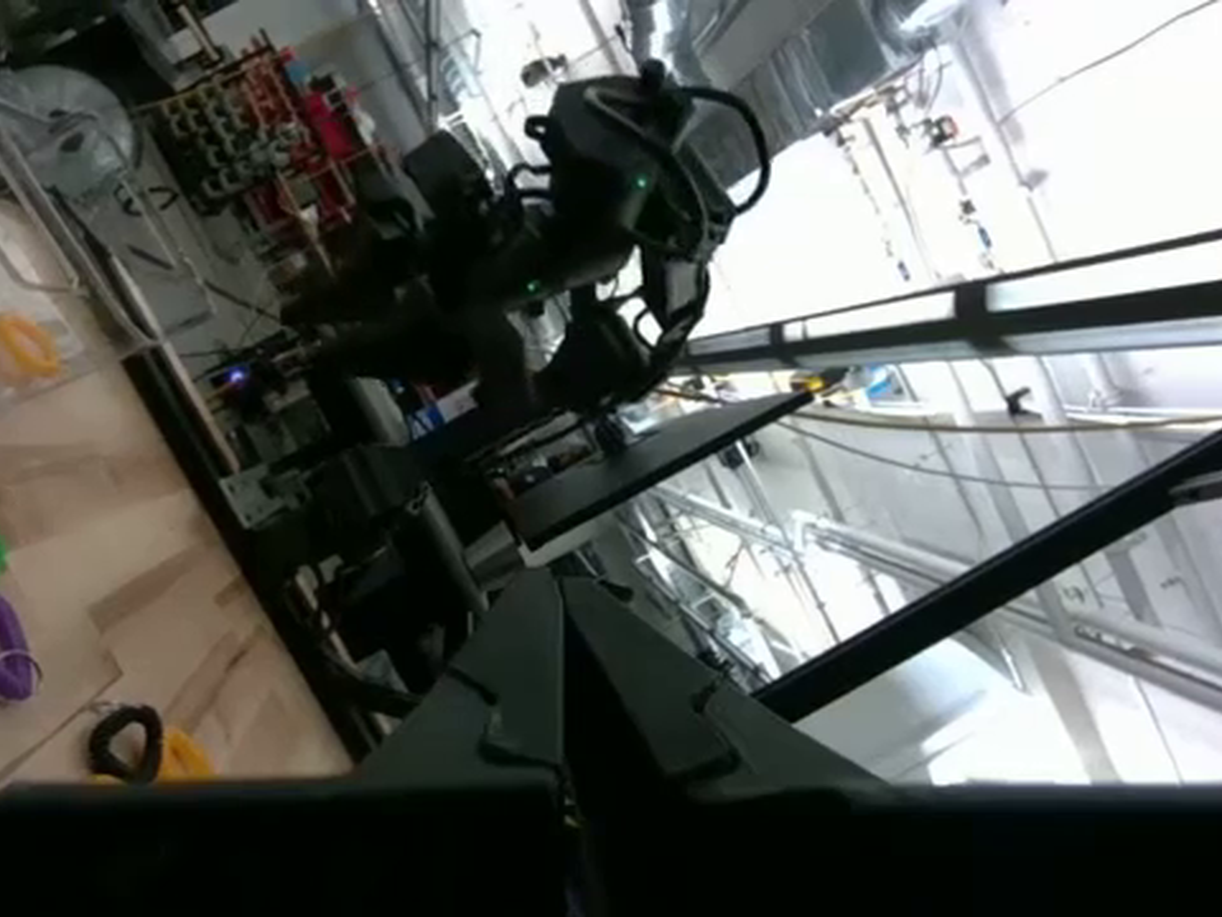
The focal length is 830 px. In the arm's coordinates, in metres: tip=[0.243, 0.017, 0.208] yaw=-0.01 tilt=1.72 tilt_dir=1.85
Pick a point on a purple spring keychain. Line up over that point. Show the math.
Purple spring keychain: pixel (6, 671)
Where the gripper would land: left of the image
Gap right in the image ~ -0.042 m, after correcting for the viewing angle (in raw pixels, the point is right of the landing spot)
Gap up in the image ~ 0.263 m
Image right, in the arm's axes = (cos(yaw), sin(yaw)) = (cos(-0.01), sin(-0.01)) = (1.000, -0.010)
Image up, in the arm's axes = (-sin(yaw), cos(yaw)) = (0.010, 1.000)
Move = gap right * image right + gap up * image up = -0.042 * (1.000, -0.010) + 0.263 * (0.010, 1.000) = (-0.039, 0.263) m
New position = tip + move = (0.243, 0.017) + (-0.039, 0.263) = (0.204, 0.280) m
Distance to move = sqrt((-0.039)**2 + 0.263**2) = 0.266 m
Lined up to begin with (within 0.02 m)? 0.266 >= 0.02, so no
